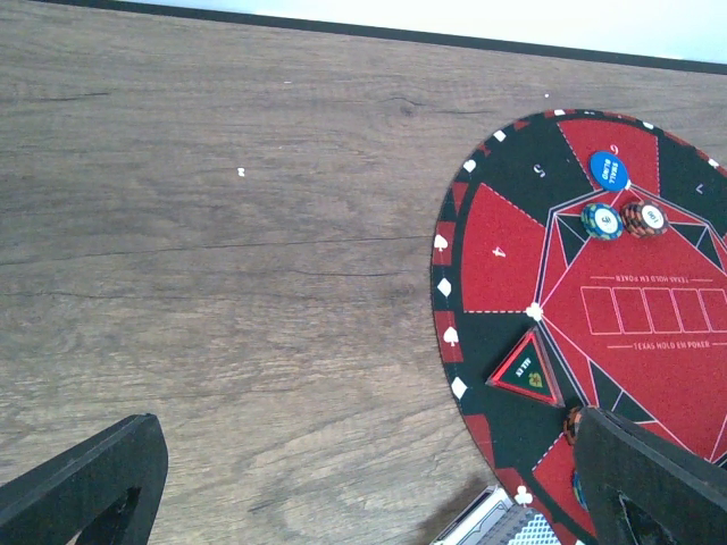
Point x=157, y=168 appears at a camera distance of 35.1 cm.
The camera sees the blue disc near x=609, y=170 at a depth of 48.2 cm.
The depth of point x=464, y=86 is 47.3 cm.
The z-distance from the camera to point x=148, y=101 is 36.9 cm.
